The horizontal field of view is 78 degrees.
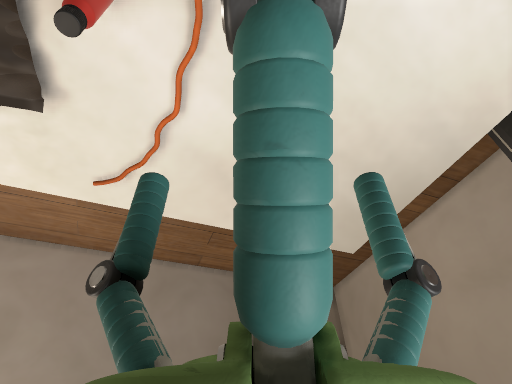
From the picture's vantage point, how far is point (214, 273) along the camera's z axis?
221.7 cm

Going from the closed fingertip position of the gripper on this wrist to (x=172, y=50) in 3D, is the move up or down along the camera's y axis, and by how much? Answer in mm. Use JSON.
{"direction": "up", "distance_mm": 148}

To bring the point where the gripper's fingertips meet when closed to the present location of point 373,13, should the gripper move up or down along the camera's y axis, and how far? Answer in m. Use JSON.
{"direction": "up", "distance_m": 0.180}

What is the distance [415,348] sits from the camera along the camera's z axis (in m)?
0.09

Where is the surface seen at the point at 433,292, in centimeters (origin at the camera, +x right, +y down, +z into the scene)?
(6.3, 3.6, 11.3)

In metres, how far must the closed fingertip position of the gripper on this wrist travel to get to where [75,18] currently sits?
0.24

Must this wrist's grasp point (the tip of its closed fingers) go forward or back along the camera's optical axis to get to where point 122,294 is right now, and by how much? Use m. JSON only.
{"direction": "back", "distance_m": 0.020}

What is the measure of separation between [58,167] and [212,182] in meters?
0.25

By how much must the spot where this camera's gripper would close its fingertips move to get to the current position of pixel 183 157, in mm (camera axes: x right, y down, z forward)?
(-120, -31, 386)

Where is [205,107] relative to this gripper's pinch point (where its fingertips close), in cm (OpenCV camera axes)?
(-7.4, -9.4, 32.0)

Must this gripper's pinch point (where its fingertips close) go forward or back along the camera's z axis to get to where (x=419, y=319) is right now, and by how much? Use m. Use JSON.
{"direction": "back", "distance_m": 0.028}

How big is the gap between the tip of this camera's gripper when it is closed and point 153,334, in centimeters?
8.2

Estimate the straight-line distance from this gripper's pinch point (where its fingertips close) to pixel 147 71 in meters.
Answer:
0.34

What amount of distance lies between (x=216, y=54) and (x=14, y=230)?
201.9 cm

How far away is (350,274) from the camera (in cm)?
235.4

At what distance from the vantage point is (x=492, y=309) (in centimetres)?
137.8

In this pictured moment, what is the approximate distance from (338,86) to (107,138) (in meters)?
0.35

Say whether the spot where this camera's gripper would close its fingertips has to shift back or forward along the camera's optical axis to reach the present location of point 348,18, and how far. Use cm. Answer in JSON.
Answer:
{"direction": "forward", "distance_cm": 24.0}

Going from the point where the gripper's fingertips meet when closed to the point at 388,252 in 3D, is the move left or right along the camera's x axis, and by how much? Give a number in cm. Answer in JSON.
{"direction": "right", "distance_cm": 4.7}

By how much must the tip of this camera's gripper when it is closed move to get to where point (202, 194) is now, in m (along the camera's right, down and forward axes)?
(-0.100, 0.029, 0.452)
